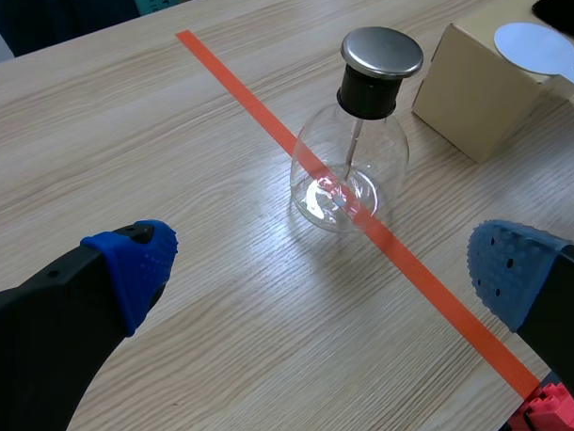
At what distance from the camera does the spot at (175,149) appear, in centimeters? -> 37 centimeters
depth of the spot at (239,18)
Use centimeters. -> 49 centimeters
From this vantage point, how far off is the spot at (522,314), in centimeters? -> 9 centimeters
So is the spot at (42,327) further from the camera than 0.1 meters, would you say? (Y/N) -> N
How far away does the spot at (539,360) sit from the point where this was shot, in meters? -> 0.27 meters
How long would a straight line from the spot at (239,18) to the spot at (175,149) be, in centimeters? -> 23 centimeters
